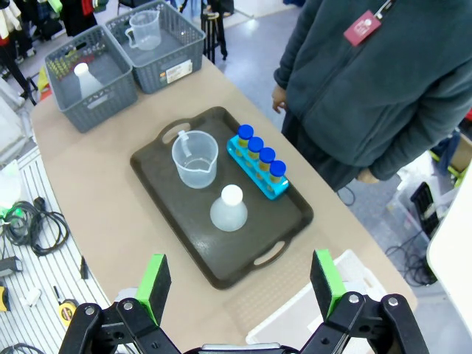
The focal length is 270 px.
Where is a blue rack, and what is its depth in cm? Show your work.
Position in the image: (273, 189)
Edges: (229, 140), (282, 193)
Size in pixels = √((282 − 229)² + (193 − 140)²) = 75 px
Real size ≈ 17.6 cm
Depth = focal length × real size / size in pixels = 270 × 17.6 / 75 = 63.4 cm
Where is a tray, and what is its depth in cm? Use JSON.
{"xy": [225, 256], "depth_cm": 57.6}
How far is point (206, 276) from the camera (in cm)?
53.0
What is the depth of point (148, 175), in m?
0.635
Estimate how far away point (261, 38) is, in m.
2.169
